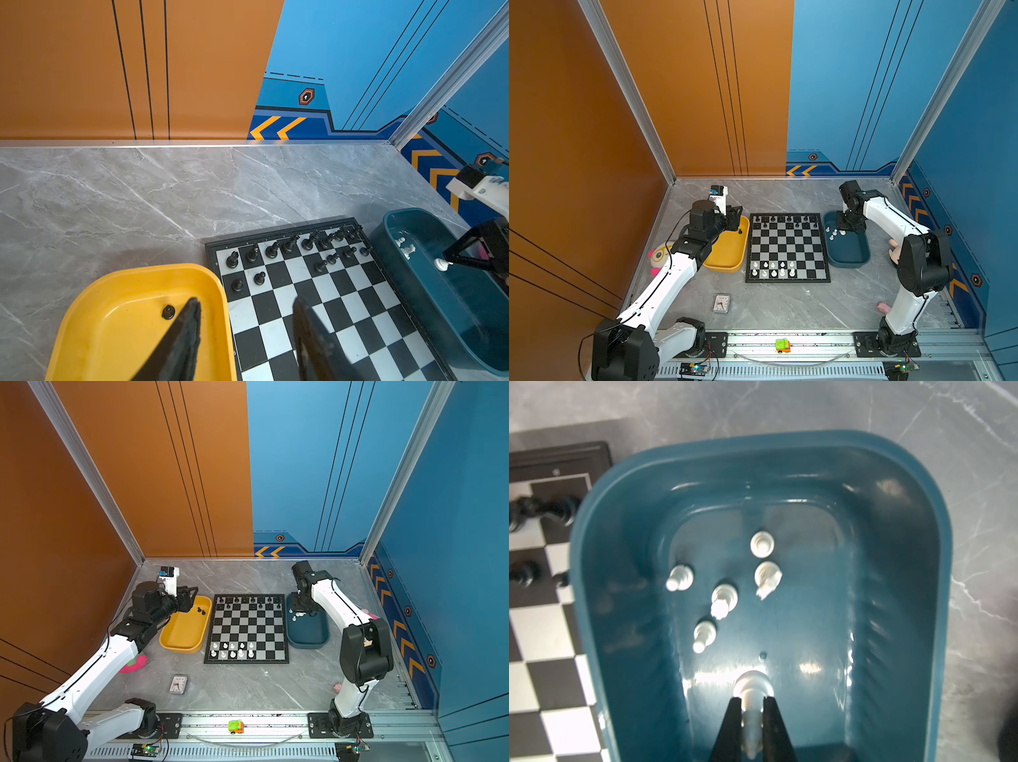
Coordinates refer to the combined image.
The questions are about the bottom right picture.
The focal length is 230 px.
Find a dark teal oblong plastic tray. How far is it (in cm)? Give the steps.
Pixel: (942, 557)
Edge pixels: (575, 609), (948, 609)
Size in the image = 948 - 575 = 373 px
True size ≈ 16.4 cm
Depth = focal length · true size / size in the image = 230 · 16.4 / 373 = 10.1 cm
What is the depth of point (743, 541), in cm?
15.7
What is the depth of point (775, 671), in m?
0.18
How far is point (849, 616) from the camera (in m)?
0.17
